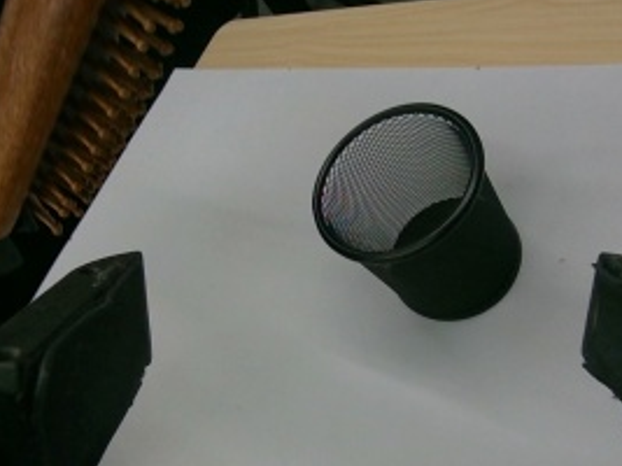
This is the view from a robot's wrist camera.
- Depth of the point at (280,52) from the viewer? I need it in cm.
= 57.2
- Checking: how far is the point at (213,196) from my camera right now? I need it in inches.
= 18.9
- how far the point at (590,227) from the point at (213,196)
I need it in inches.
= 12.6
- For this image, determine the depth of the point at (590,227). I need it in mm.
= 282
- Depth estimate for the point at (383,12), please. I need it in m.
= 0.507
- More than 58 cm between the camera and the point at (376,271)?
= nope
